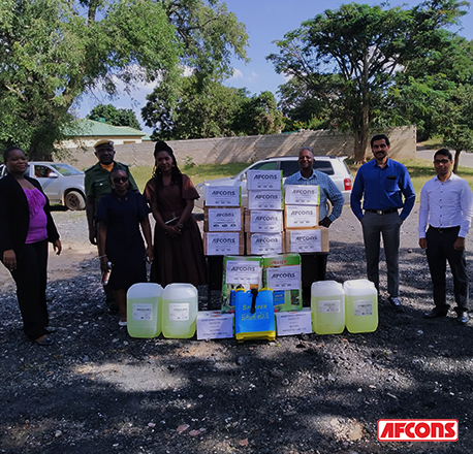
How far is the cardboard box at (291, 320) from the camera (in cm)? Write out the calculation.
Opposite edges: (275, 323), (311, 320)
True size ~ 38.1 cm
Size in pixels = sqrt((311 - 275)**2 + (323 - 320)**2) = 36 px
Focal length ~ 420 px
Distance = focal length * true size / size in pixels = 420 * 38.1 / 36 = 444.5 cm
